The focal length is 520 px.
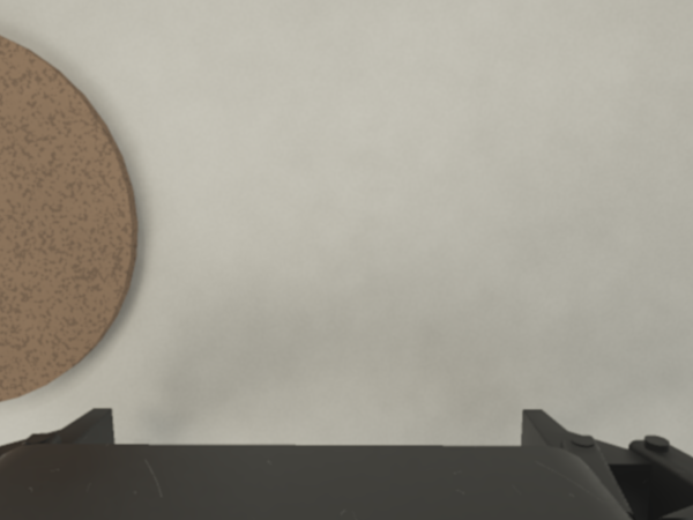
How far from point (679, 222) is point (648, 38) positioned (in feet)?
0.152

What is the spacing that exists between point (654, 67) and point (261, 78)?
97 millimetres

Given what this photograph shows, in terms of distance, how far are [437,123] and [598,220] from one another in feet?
0.160

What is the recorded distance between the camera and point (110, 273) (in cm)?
13.3

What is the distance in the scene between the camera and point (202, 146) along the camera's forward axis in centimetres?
13.3

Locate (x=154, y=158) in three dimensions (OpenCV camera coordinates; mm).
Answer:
(-49, -26, 133)

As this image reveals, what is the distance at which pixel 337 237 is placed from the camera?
136 millimetres

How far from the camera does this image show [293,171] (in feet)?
0.437

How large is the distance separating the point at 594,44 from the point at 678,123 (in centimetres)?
2.9

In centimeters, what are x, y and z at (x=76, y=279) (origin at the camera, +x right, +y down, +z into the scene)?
(-6.9, 0.5, 13.4)

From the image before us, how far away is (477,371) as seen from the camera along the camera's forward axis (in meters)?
0.141

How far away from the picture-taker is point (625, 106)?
0.130 meters

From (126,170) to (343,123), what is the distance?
0.185 feet

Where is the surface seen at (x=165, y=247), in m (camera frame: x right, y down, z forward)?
(-0.047, -0.003, 0.136)

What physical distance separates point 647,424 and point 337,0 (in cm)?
13.8

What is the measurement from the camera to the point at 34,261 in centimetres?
13.3

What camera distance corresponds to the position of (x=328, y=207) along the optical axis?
0.135 meters

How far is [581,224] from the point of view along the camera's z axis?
13.5 cm
